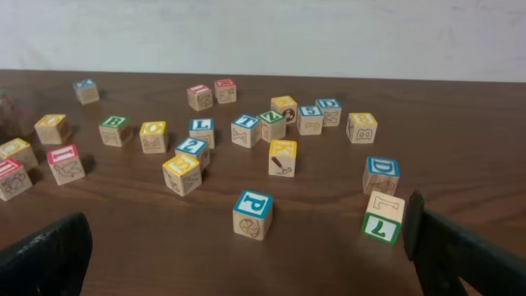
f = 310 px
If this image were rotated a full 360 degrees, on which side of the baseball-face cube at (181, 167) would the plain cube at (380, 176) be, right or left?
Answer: right
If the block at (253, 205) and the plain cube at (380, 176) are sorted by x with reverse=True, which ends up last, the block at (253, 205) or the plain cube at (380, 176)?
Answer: the block
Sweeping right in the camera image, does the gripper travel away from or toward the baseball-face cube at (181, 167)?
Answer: away from
